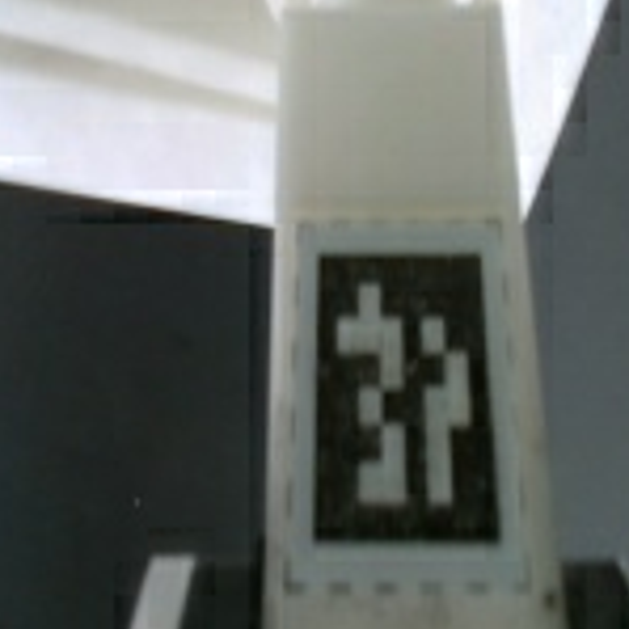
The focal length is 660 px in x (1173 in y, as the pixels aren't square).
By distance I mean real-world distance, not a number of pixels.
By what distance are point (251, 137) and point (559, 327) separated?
0.13 meters

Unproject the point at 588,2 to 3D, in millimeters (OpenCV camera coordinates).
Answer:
(52, -33, 122)

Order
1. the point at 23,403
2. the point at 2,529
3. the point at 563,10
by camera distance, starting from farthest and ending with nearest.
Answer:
the point at 2,529, the point at 23,403, the point at 563,10

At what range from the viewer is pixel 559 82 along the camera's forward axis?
0.434 feet

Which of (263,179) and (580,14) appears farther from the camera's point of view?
(263,179)

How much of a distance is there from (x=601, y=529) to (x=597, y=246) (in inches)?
4.93

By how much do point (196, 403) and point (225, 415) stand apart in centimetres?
1.1

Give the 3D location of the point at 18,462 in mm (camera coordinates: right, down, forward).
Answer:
(-116, 32, 274)

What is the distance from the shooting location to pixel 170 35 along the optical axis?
0.13m

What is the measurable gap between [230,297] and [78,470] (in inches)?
3.76

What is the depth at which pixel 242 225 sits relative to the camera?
0.20m

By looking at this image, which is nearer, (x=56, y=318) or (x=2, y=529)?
(x=56, y=318)

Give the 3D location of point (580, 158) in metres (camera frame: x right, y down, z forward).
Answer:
(0.076, -0.025, 0.185)

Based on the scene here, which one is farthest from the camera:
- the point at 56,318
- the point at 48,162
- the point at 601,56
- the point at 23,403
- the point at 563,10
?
the point at 23,403

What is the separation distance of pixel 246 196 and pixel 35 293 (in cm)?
10.4

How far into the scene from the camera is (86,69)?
0.14m

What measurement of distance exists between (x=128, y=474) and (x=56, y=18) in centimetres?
16.5

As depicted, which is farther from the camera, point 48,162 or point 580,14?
point 48,162

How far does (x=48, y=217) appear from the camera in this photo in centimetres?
20.3

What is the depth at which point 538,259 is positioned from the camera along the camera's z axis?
8.20 inches

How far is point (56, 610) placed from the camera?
347 millimetres

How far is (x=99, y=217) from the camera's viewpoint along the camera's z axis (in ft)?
0.67

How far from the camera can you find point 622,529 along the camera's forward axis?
0.30m
